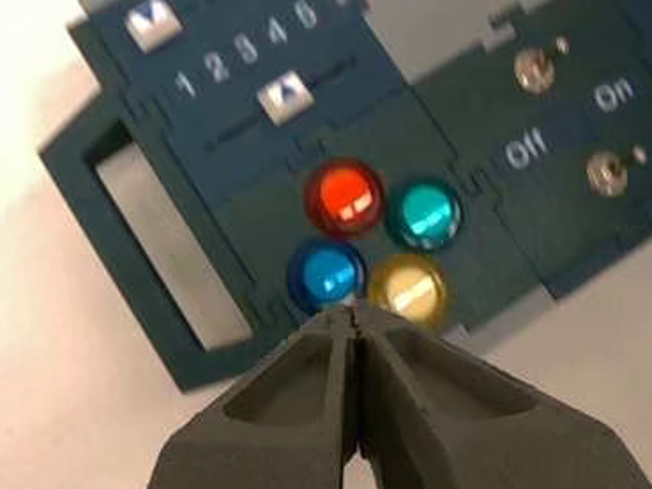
Please estimate how far the spot at column 645, row 154 lies from the spot at column 235, row 256. Give it in cm. No need to be exact.
=> 18
How far is the spot at column 633, row 401 from the spot at column 34, row 421, in cm? No need to be exact.
=> 30
the depth at the spot at column 223, row 334, in cm? No need to be exact.
=> 39
Depth of the spot at column 633, row 401 from the viewer, in cm? No need to be exact.
=> 40
